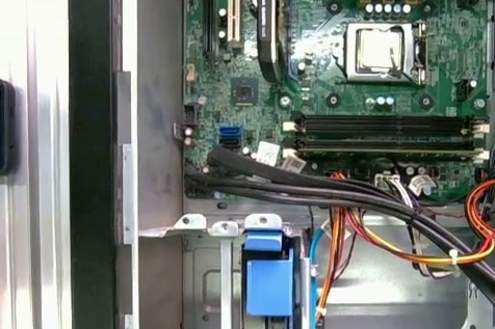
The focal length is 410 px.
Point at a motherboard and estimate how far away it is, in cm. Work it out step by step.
Pixel: (322, 73)
Edge pixels: (184, 83), (486, 85)
Size in pixels = sqrt((486 - 184)^2 + (85 - 83)^2) = 302 px
Physical size: about 24.3 cm
Depth = focal length * physical size / size in pixels = 410 * 24.3 / 302 = 33.0 cm
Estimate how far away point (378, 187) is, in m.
0.278
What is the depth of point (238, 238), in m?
0.197
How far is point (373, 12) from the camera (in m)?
0.326
